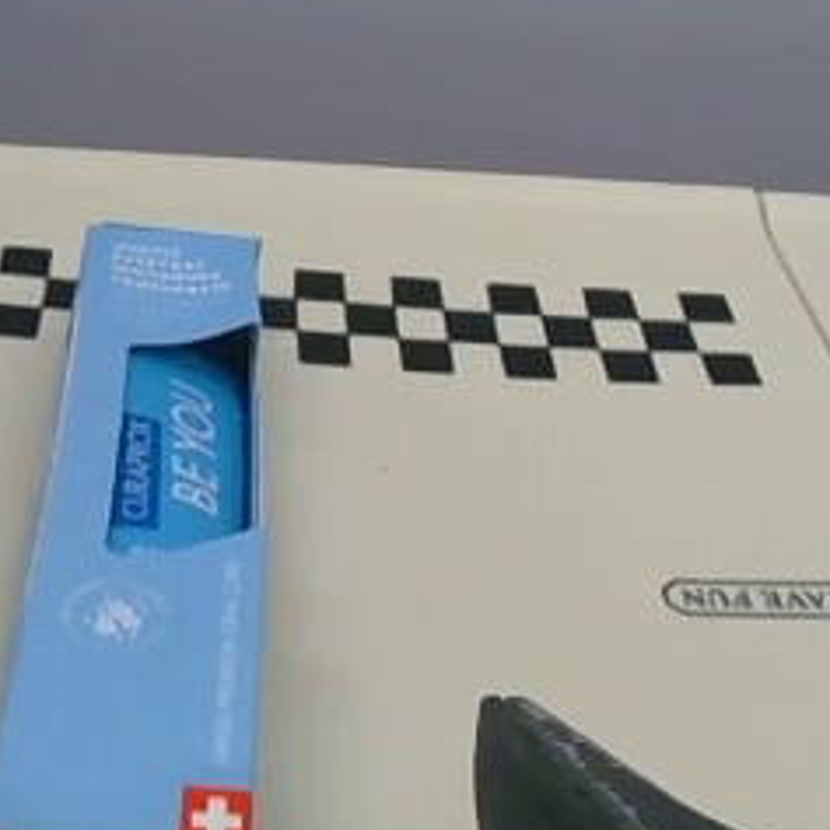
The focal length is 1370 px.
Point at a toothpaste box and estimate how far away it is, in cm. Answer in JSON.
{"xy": [117, 800], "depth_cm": 18.4}
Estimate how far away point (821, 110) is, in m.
0.435
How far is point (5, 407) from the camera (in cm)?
29.4
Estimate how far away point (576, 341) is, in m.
0.332
